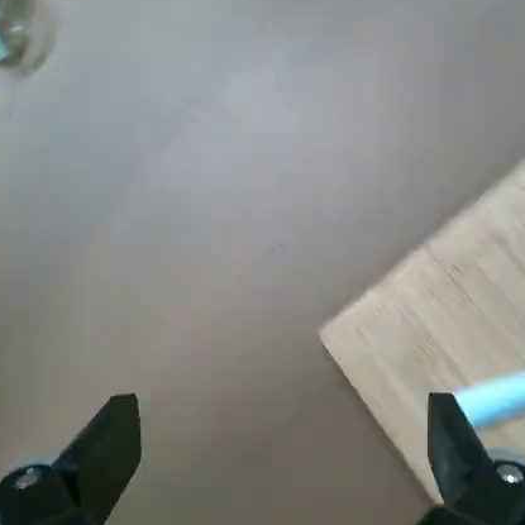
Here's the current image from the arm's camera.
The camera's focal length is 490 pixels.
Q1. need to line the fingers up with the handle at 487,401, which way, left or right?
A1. right

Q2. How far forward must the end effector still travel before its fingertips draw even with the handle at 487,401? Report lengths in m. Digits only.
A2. 0.165

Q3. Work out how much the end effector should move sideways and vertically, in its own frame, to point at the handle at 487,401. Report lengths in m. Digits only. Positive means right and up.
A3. (0.125, -0.083)

